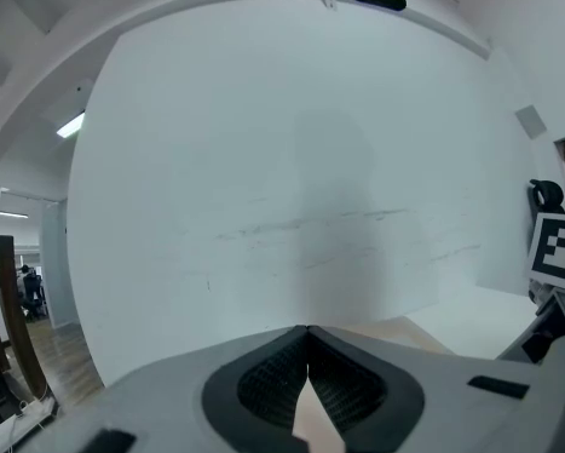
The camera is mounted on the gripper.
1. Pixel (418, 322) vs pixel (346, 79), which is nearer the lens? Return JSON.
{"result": "pixel (418, 322)"}
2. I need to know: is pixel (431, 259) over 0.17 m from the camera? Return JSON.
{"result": true}
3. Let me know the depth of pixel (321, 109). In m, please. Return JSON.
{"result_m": 0.464}
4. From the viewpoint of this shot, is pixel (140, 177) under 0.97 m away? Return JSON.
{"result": true}
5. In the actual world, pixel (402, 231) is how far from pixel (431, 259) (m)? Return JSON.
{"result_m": 0.136}
